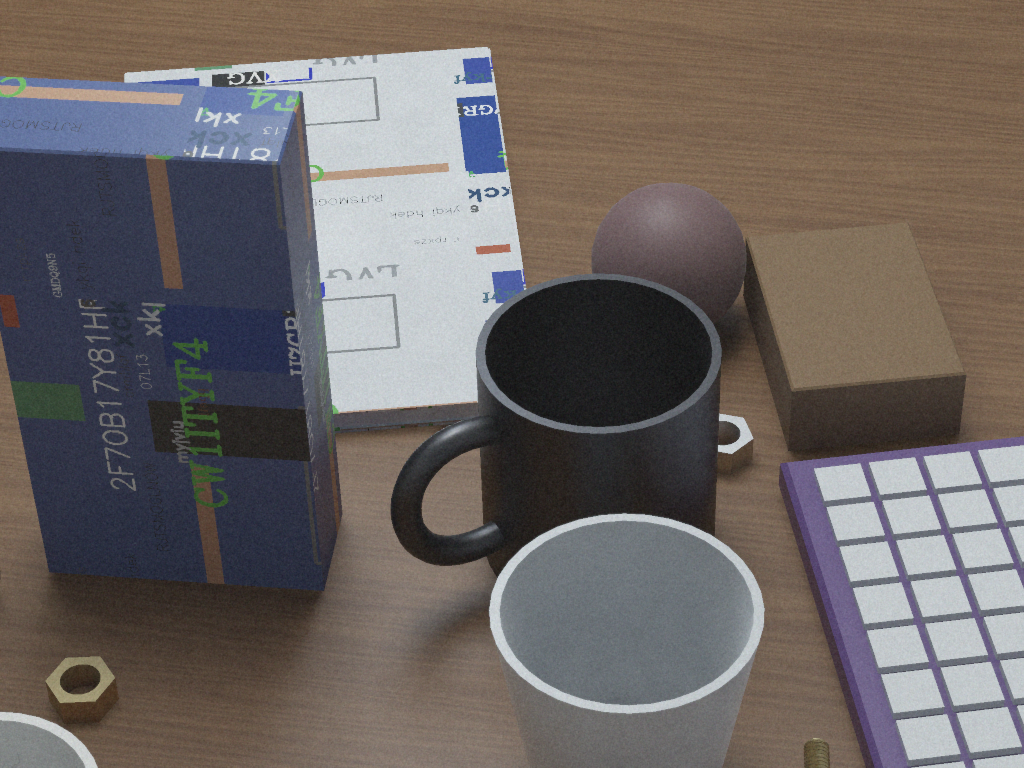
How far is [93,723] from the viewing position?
0.821 m

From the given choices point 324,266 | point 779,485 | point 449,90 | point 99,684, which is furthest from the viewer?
point 449,90

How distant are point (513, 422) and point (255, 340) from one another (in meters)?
0.084

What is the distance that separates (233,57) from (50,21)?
8.8 cm

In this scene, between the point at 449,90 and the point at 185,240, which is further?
the point at 449,90

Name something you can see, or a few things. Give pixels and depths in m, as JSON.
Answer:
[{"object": "box", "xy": [852, 337], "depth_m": 0.908}, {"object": "mug", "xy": [578, 379], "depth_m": 0.879}]

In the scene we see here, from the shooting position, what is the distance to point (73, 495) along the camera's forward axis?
84.5 cm

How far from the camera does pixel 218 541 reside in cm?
85.2

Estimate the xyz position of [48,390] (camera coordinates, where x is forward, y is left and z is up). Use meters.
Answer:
(0.816, 0.146, -0.002)

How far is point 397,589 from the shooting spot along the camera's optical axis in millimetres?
862

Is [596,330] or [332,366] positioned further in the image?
[332,366]

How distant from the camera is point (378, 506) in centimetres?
89.2

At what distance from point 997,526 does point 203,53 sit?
0.427 m

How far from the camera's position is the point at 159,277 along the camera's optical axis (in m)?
0.779

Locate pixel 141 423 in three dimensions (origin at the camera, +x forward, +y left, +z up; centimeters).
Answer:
(82.0, 11.8, -1.3)

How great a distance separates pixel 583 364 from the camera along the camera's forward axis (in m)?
0.875

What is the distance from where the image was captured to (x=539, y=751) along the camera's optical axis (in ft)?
2.482

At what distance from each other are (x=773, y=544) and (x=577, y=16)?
330mm
